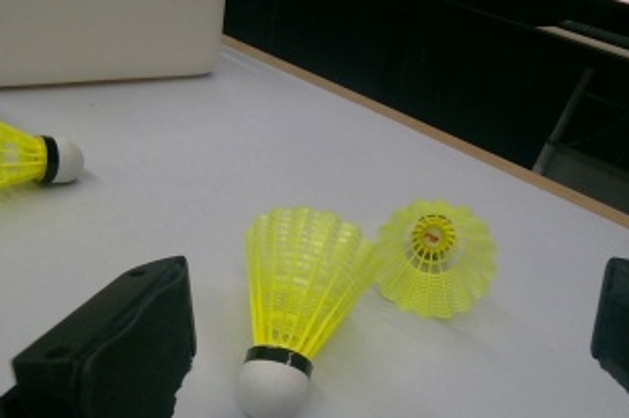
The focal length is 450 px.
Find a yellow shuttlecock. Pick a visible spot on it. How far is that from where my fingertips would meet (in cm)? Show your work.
Where the fingertips would meet: pixel (388, 271), depth ~ 11.2 cm
Yellow shuttlecock: pixel (308, 248), depth ~ 18.9 cm
Forward = object depth - fingertip depth = 18.9 - 11.2 = 7.7 cm
Right of the fingertips ~ -2.8 cm
Down from the fingertips ~ -0.5 cm
Total distance = sqrt(forward**2 + right**2 + down**2) = sqrt(7.7**2 + (-2.8)**2 + (-0.5)**2) = 8.2 cm
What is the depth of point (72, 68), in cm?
36.7
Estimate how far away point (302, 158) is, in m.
0.369
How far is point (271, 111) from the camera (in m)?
0.436
